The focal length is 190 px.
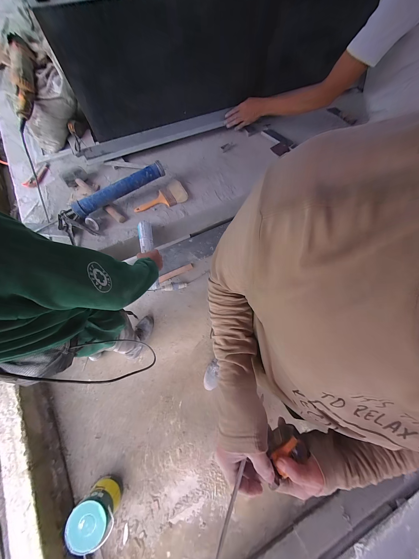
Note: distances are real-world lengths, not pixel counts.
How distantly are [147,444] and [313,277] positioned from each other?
4.850 ft

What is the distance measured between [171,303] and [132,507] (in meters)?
1.143

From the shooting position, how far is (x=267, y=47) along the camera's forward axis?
0.712 m

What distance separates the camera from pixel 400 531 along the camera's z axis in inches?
33.55

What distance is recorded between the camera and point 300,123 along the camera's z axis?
3.239 feet

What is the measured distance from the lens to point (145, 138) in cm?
81.6

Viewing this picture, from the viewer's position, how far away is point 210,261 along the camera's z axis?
153.7 centimetres

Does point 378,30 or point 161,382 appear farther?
point 161,382

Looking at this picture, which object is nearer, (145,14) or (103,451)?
(145,14)

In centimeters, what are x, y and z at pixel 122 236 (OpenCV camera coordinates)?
(-33.7, -16.9, 74.1)

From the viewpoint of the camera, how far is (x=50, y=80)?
0.708 m

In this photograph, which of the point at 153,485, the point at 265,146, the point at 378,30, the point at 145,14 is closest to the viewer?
the point at 145,14

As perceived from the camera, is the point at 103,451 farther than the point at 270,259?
Yes

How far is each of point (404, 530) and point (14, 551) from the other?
5.671 feet

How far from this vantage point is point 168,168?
0.851m

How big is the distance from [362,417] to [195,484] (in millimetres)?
1379

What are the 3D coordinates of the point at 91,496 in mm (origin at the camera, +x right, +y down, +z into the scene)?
(-564, 1038, 911)

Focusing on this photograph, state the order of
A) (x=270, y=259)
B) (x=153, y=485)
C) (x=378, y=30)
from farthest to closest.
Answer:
(x=153, y=485)
(x=378, y=30)
(x=270, y=259)

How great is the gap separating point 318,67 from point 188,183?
91.0 centimetres

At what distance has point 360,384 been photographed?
180 mm

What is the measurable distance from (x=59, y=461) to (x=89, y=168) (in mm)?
1532

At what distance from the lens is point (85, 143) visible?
859mm

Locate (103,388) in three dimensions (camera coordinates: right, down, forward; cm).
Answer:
(-66.0, 68.3, 119.1)
